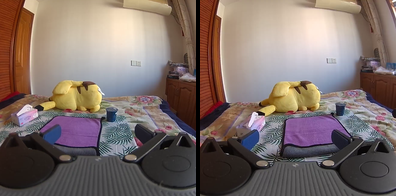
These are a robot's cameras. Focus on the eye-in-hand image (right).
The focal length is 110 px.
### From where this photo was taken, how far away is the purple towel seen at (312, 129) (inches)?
19.5 inches

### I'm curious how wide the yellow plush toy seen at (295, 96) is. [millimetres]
205 millimetres

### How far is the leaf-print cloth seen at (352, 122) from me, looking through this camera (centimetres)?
53.1 centimetres

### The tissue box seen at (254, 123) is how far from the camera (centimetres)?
47.9 centimetres

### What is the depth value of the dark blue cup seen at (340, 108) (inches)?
23.9 inches

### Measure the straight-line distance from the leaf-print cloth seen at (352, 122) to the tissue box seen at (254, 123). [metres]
0.483 metres

